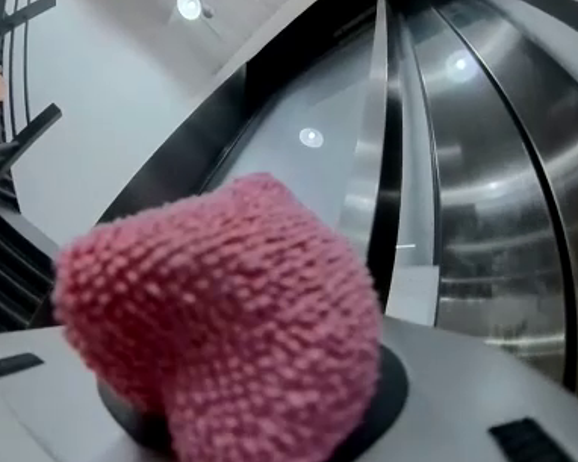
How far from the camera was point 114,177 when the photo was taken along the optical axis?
9.532ft

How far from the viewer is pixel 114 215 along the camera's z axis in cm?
63.9

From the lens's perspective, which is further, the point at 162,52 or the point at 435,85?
the point at 162,52

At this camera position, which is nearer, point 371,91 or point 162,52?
point 371,91

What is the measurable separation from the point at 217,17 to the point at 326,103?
496.8 centimetres

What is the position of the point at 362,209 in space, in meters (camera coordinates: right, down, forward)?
(0.046, -0.012, 0.141)

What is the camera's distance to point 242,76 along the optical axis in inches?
40.65

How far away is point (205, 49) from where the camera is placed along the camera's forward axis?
12.709 feet

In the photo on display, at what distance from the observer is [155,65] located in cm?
326.5

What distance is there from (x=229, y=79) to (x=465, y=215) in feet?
3.91

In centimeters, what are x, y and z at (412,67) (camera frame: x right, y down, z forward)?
(23.8, -28.2, 32.7)

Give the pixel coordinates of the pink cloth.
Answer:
(233, 321)

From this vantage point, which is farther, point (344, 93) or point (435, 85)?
point (344, 93)

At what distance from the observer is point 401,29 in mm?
436

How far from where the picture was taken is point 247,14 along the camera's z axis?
3.05 metres

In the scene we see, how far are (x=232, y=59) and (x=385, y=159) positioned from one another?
204.48 inches

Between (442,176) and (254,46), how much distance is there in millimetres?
4636

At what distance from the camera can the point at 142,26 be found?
2.93 metres
